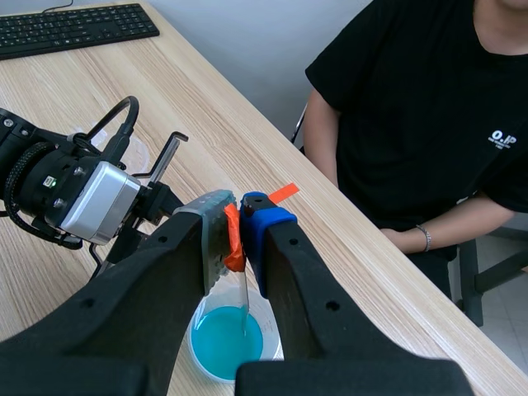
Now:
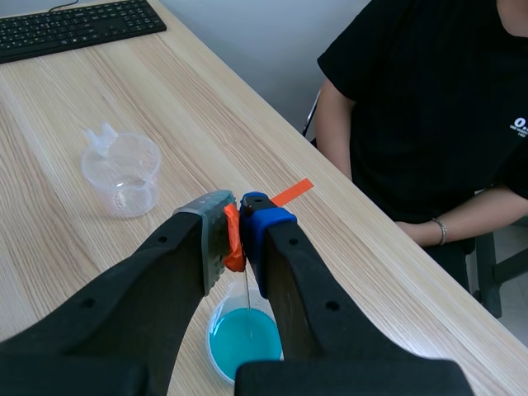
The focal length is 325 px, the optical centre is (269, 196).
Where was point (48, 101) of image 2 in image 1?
[38, 100]
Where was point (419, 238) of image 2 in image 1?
[403, 245]
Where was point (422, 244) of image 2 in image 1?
[406, 251]
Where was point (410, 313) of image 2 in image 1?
[390, 316]
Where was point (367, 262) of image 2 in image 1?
[349, 265]
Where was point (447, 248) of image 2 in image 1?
[430, 255]
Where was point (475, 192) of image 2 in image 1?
[457, 201]
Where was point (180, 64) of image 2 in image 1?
[172, 69]
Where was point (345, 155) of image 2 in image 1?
[331, 163]
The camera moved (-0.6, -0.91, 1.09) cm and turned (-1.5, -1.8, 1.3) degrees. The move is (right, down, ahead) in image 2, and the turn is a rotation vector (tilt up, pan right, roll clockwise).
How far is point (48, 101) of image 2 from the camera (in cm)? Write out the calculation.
Same point in image 1: (38, 100)
Lens distortion: small
Without the rotation = (38, 100) rotated by (1.5, 1.8, -1.3) degrees = (49, 98)
Shift in y = 98 − 101 = -3 px, too small to triangulate
Depth by eye ≈ 54.5 cm
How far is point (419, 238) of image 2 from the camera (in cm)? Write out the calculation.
Same point in image 1: (403, 245)
Lens distortion: small
Without the rotation = (403, 245) rotated by (1.5, 1.8, -1.3) degrees = (416, 234)
Shift in y = 234 − 238 = -4 px, too small to triangulate
Depth by eye ≈ 64.4 cm
